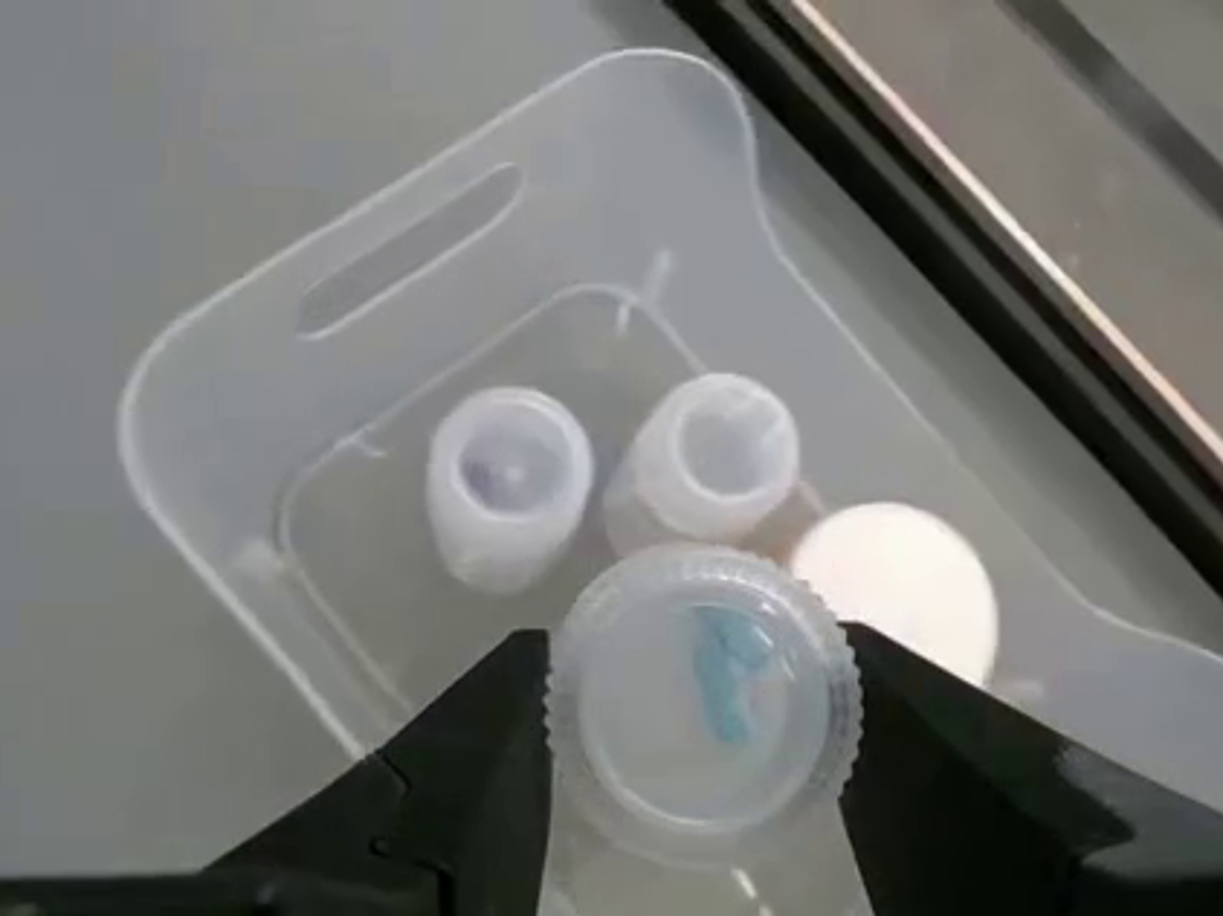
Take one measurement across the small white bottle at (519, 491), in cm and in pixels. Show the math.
True span: about 3.1 cm
Opposite edges: (427, 491), (589, 491)
Span in the image = 589 - 427 = 162 px
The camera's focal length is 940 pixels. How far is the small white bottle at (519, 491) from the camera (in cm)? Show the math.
Depth = focal length * true span / span in the image = 940 * 3.1 / 162 = 18.0 cm
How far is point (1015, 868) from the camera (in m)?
0.066
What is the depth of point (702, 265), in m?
0.268
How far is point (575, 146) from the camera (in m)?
0.206
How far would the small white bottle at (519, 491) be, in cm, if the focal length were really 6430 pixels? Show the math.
Depth = focal length * true span / span in the image = 6430 * 3.1 / 162 = 123.0 cm
